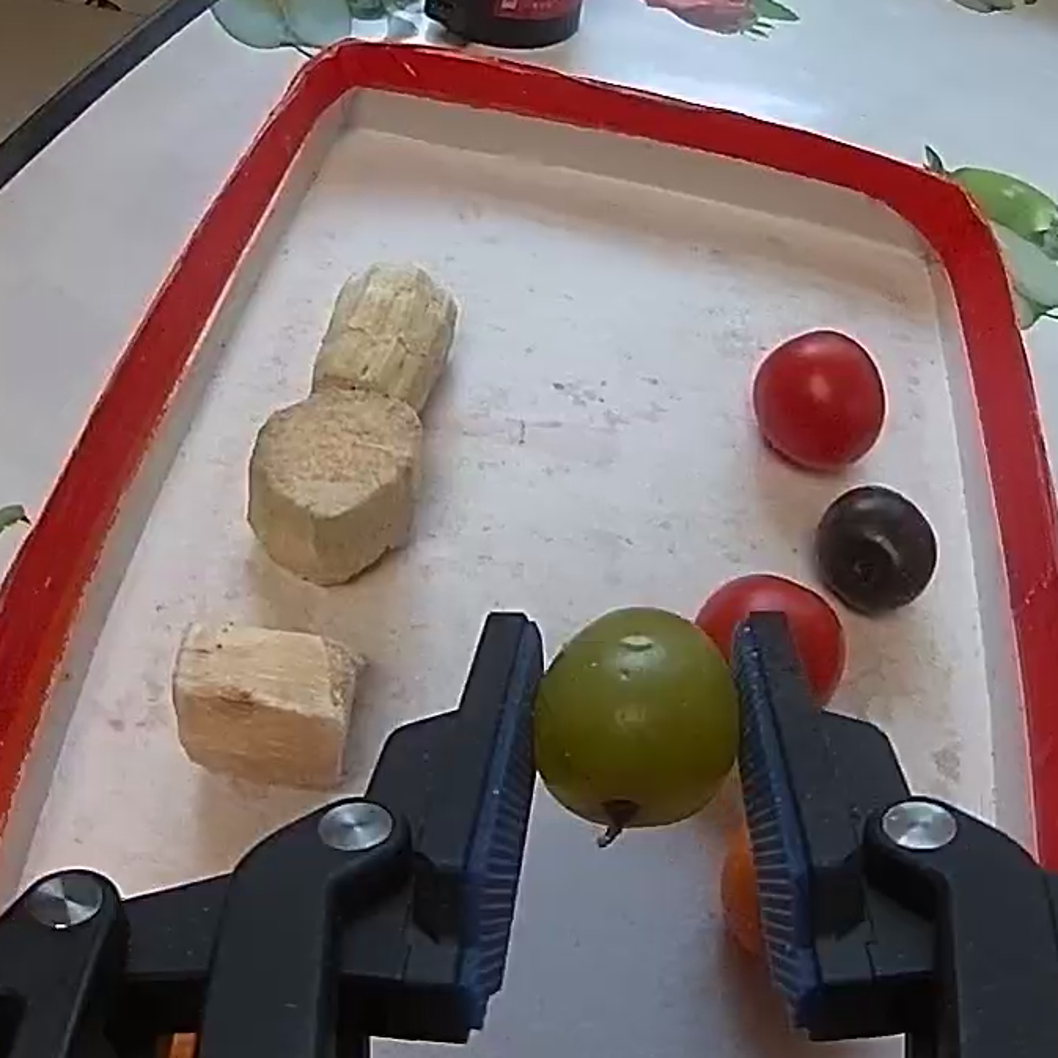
What's the green fruit seen at (632, 719)'s width? No need to be exact. Write numbers in words. Twenty-seven millimetres
Can you tell me whether the red-rimmed tray or the green fruit seen at (632, 719) is closer to the camera? The green fruit
